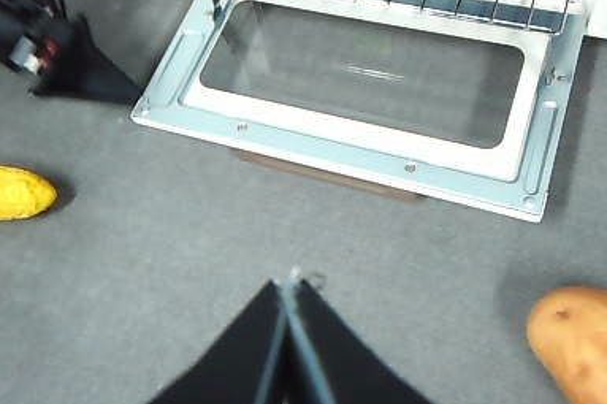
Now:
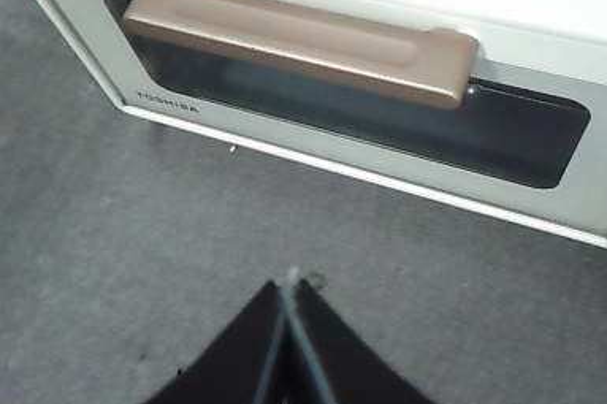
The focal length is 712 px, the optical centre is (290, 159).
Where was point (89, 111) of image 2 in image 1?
out of view
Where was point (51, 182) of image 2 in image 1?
[158, 32]
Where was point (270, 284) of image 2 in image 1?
on the gripper
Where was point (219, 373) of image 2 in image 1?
on the gripper
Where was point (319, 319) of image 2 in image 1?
on the gripper
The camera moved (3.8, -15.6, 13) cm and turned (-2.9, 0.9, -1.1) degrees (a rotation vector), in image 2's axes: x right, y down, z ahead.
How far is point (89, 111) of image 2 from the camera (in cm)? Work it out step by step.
Same point in image 1: out of view, so can't triangulate
Depth by eye ≈ 48.7 cm
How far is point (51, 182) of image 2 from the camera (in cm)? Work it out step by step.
Same point in image 1: (158, 32)
Lens distortion: small
Without the rotation = (158, 32) rotated by (2.9, -0.9, 1.1) degrees = (148, -9)
Disparity in y = -9 - 182 = -191 px
Pixels from centre = -9 - 159 = -168 px
Depth = (focal length · move down - pixels from centre · move ahead) / disparity = (712 · (-15.6) - (-168) · 13) / (-191) = (-11107.2 - (-2184)) / (-191) = -8923.2 / (-191) = 46.7 cm
